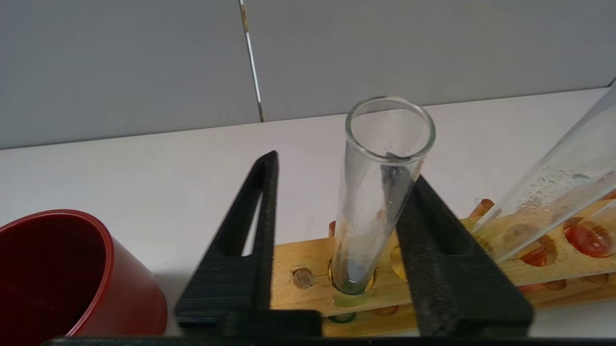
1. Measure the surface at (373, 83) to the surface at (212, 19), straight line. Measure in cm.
I get 16.8cm.
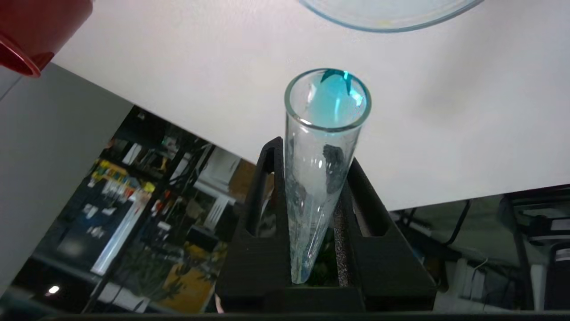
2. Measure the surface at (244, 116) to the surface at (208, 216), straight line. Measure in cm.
I get 273.6cm.
